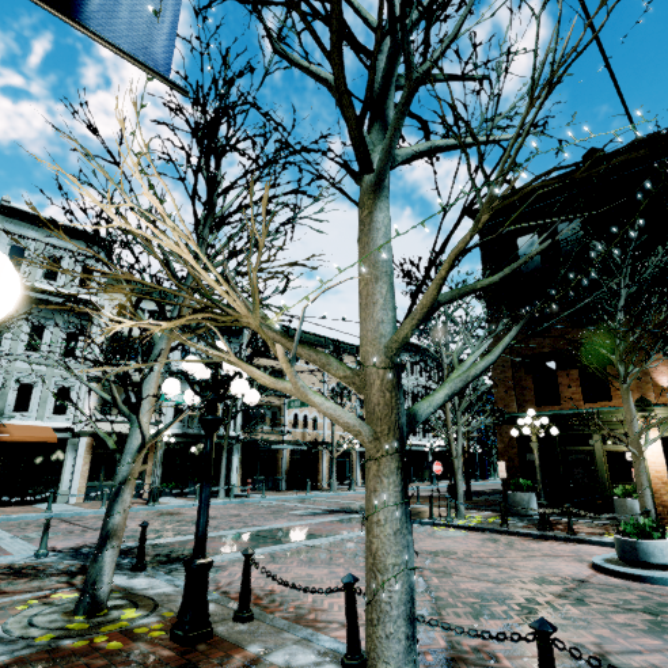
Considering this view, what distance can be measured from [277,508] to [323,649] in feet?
54.2

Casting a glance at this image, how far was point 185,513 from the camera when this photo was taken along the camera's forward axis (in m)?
18.6

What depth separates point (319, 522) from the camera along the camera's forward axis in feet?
53.1

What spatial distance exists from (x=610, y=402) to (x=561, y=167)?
56.3ft

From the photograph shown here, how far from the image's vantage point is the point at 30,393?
21.6 m

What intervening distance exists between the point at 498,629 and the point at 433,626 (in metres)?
2.67

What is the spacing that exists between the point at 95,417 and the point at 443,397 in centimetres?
2388

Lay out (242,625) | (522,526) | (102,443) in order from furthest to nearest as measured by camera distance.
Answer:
1. (102,443)
2. (522,526)
3. (242,625)

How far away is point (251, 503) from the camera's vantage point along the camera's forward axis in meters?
23.2

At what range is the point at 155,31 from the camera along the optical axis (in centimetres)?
215

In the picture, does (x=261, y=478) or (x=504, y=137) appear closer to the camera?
(x=504, y=137)

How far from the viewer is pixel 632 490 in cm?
1463

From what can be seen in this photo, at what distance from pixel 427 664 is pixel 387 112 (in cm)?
587

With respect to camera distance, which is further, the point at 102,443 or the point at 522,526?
the point at 102,443

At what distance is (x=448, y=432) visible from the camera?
1545 centimetres

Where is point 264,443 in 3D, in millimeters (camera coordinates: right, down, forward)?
(-4801, 7578, 30538)

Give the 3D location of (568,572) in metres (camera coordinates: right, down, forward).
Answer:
(4.88, 4.94, 8.99)

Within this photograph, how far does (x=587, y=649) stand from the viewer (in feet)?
17.5

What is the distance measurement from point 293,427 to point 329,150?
29.4 metres

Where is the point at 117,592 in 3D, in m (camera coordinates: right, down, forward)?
(-3.48, 4.16, 7.21)

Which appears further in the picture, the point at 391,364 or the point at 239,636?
the point at 239,636

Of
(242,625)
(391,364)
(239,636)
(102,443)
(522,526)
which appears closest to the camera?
(391,364)

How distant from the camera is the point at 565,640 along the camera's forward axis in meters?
5.62
